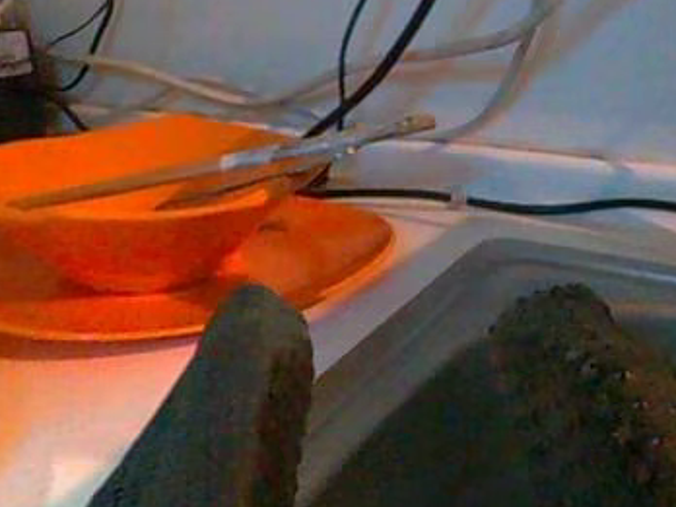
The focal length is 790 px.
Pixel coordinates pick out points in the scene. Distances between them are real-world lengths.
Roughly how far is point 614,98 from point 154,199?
0.26 metres

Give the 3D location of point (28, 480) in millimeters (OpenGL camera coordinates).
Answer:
(-101, -74, -253)

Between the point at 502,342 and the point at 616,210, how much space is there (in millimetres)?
372

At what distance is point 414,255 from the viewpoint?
1.401ft

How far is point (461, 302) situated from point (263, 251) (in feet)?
0.35

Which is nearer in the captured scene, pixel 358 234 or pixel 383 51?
pixel 358 234

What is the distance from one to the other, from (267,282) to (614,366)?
31.0 cm

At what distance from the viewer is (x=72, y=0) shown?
64.1 centimetres

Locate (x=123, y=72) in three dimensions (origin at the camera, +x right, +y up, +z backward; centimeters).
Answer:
(-17.1, 14.4, -62.7)

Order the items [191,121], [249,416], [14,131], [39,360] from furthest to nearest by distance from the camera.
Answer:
1. [14,131]
2. [191,121]
3. [39,360]
4. [249,416]

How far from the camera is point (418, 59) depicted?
1.561 feet

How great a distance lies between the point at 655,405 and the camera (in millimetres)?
70

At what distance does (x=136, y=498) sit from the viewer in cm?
6.4

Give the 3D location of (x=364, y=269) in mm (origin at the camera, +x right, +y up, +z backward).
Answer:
(12, -8, -371)

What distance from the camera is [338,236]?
0.42 metres

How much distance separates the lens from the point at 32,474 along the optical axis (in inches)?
10.07

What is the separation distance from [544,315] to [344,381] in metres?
0.22

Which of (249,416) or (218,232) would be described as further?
(218,232)

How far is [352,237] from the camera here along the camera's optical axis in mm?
415

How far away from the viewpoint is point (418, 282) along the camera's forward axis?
1.310 feet

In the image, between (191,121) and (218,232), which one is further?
(191,121)

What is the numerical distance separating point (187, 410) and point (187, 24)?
0.55 metres

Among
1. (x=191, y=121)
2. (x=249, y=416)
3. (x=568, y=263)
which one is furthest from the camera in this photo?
(x=191, y=121)
